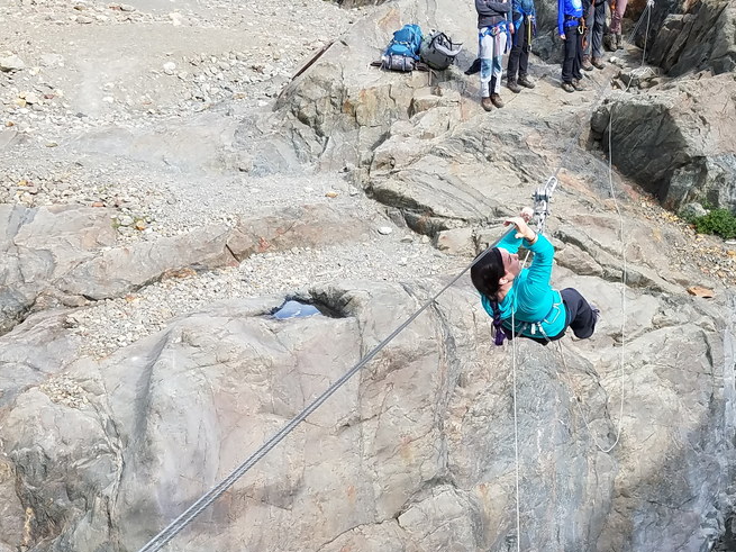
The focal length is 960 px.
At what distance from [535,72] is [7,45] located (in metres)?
7.68

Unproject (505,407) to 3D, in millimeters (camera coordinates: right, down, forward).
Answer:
(1306, 1252, 8990)

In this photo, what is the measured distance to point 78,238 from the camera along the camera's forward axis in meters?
10.3

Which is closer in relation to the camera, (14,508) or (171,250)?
(14,508)

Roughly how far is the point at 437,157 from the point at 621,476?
4.45 m

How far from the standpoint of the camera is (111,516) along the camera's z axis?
785 cm

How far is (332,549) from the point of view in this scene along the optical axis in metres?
8.34

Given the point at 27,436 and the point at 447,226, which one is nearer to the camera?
the point at 27,436

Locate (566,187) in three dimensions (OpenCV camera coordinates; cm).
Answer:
(237, -106, 1120)

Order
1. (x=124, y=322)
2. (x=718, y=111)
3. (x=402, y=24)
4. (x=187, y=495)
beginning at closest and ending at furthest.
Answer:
(x=187, y=495) → (x=124, y=322) → (x=718, y=111) → (x=402, y=24)

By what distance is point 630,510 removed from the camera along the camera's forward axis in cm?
931

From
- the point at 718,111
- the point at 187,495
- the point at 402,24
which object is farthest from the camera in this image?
the point at 402,24

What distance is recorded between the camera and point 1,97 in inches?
533

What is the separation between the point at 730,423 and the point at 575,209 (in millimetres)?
2943

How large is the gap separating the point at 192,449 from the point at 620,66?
28.0 feet

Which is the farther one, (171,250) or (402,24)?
(402,24)

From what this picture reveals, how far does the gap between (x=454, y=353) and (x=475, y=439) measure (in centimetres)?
82

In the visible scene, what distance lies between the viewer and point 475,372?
354 inches

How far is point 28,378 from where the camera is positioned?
8.63 m

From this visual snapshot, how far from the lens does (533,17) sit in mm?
12491

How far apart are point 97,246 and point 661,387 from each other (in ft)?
19.6

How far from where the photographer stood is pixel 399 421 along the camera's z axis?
8708 mm

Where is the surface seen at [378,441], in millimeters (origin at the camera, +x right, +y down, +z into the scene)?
(101, 1492, 8659)
